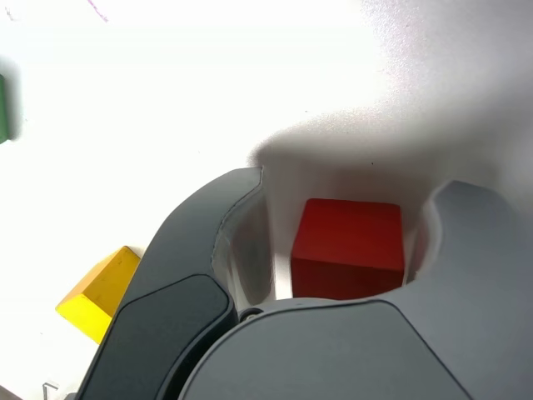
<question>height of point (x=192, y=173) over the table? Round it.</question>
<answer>0 cm</answer>
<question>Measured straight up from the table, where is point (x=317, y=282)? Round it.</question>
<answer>4 cm</answer>
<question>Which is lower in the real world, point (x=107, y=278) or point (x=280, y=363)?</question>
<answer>point (x=107, y=278)</answer>
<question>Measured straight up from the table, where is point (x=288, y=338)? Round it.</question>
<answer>9 cm</answer>
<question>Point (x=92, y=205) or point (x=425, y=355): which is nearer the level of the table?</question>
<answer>point (x=92, y=205)</answer>
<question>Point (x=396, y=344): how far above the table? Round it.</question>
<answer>9 cm</answer>
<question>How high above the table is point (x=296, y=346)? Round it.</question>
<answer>9 cm</answer>
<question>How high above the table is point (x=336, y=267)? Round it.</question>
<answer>4 cm</answer>
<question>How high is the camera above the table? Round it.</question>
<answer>12 cm</answer>
